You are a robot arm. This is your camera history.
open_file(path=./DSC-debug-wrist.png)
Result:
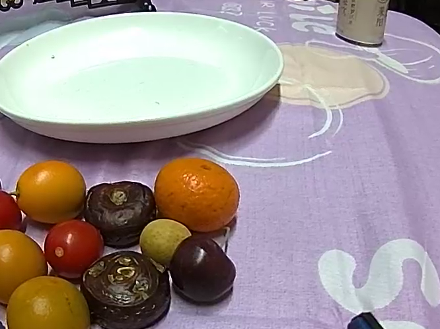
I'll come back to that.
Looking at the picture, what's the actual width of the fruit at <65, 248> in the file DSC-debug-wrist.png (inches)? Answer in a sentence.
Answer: The physical width of the fruit at <65, 248> in the file DSC-debug-wrist.png comes out to 1.2 inches.
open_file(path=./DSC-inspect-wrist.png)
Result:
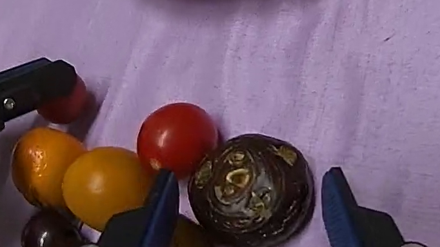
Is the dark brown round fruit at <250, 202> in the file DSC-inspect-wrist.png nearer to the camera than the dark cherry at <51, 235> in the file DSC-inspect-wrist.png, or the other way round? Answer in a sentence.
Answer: For the dark cherry at <51, 235> in the file DSC-inspect-wrist.png versus the dark brown round fruit at <250, 202> in the file DSC-inspect-wrist.png, closer to the camera is the dark brown round fruit.
